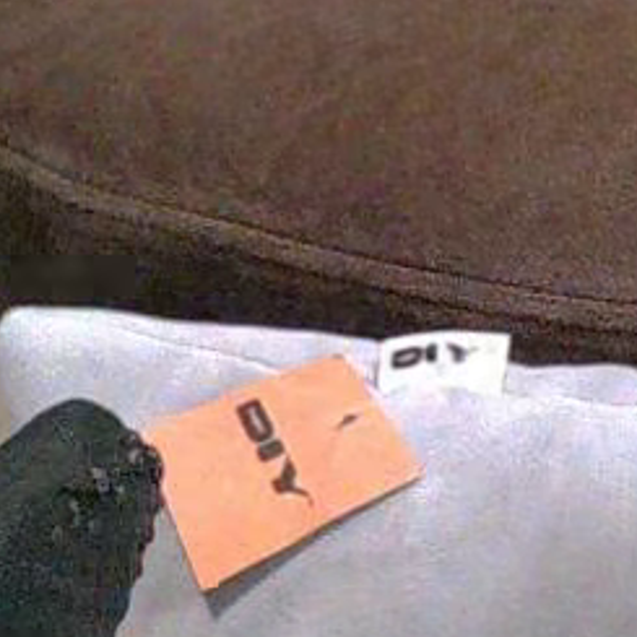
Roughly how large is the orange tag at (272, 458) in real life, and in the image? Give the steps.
True span ≈ 4.9 cm
Edges: (173, 513), (374, 403)
Span in pixels = √((374 − 173)² + (513 − 403)²) = 229 px
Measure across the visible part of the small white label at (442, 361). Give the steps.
True span ≈ 2.9 cm
Edges: (380, 360), (505, 363)
Span in pixels = √((505 − 380)² + (363 − 360)²) = 125 px
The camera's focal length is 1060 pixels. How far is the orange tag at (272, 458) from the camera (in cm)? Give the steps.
Depth = focal length × true span / span in pixels = 1060 × 4.9 / 229 = 22.7 cm
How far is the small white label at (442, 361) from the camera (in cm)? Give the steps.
Depth = focal length × true span / span in pixels = 1060 × 2.9 / 125 = 24.6 cm
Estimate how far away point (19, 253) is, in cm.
36.0
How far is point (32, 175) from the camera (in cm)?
33.3
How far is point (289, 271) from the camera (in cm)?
28.6
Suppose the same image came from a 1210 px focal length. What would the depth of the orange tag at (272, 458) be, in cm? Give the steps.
Depth = focal length × true span / span in pixels = 1210 × 4.9 / 229 = 25.9 cm
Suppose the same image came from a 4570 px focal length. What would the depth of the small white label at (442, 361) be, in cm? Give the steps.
Depth = focal length × true span / span in pixels = 4570 × 2.9 / 125 = 106.0 cm
